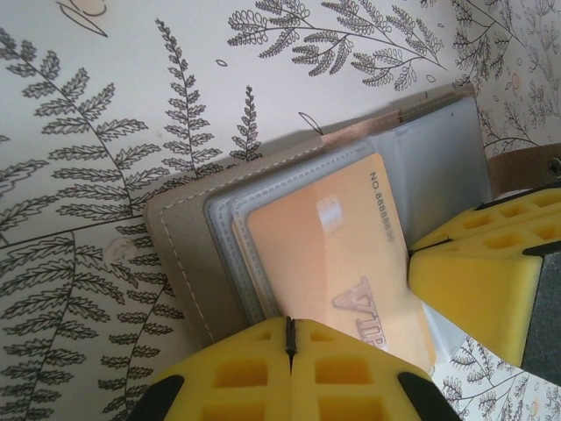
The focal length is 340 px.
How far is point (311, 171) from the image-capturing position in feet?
0.323

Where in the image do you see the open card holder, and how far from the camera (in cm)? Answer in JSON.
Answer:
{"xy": [175, 250], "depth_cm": 8.4}

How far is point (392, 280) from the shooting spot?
11.8 centimetres

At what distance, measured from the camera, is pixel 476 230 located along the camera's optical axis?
0.119 metres

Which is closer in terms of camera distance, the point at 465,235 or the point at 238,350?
the point at 238,350

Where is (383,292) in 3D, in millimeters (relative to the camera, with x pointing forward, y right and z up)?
(115, 34, -28)

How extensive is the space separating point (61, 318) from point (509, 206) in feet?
0.476

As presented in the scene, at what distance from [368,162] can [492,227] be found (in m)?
0.050

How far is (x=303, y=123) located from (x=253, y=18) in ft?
0.112

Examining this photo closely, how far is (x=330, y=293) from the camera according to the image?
0.102 metres

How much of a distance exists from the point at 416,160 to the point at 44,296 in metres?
0.120

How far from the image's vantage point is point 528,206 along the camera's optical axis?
0.119 meters

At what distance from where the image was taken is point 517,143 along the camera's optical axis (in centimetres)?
20.0

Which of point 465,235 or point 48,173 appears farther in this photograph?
point 465,235

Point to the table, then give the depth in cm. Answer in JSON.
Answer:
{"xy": [87, 96], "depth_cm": 7.7}

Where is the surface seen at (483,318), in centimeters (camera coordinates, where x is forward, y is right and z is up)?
(10.1, 6.0, -3.2)

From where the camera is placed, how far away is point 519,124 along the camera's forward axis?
0.202m

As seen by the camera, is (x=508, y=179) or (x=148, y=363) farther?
(x=508, y=179)

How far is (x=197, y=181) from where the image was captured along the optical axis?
8.9 cm
